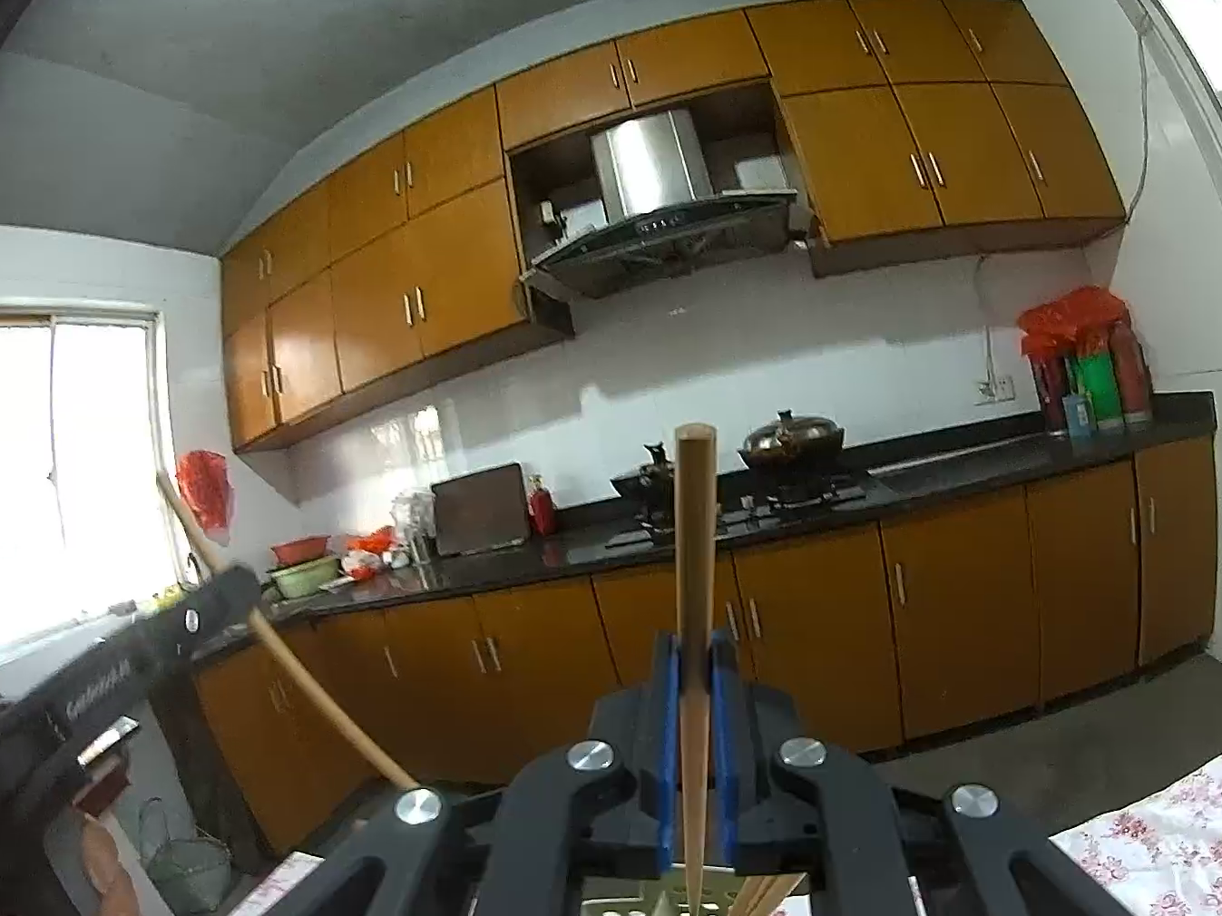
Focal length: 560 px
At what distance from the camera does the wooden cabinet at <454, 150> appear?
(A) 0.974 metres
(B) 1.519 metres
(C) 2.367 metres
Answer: B
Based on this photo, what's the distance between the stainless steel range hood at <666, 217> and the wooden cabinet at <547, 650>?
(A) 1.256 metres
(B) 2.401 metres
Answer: A
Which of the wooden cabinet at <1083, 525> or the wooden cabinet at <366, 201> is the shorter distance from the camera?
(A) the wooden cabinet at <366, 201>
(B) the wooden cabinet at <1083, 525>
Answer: B
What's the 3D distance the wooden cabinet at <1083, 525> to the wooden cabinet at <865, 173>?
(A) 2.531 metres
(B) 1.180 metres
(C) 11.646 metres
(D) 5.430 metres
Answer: B
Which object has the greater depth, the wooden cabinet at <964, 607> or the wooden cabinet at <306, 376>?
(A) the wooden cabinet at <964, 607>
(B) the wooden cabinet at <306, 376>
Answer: B
